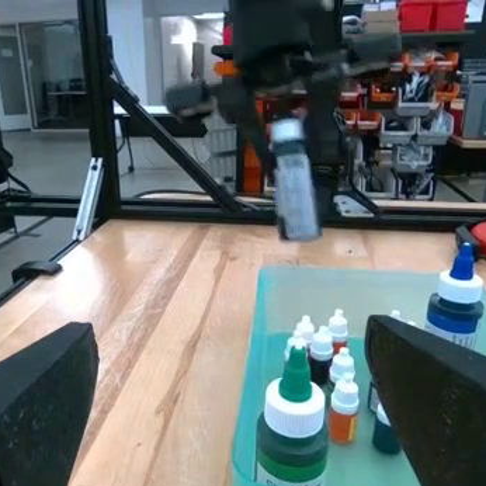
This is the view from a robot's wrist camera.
Query: how much to nudge the hand left or right for the small bottle at (346, 395)
[cm] No need to be exact. Say it as you would aloud.
Result: right: nine centimetres
Query: Would the hand remain short of the small bottle at (346, 395) following a 7 centimetres forward move along its axis? Yes or no?
Result: yes
Query: To center the tray at (371, 478) on the gripper's axis, what sideways and vertical motion is required? [cm] No need to be exact. Say it as you would aloud.
Result: right: ten centimetres / down: seventeen centimetres
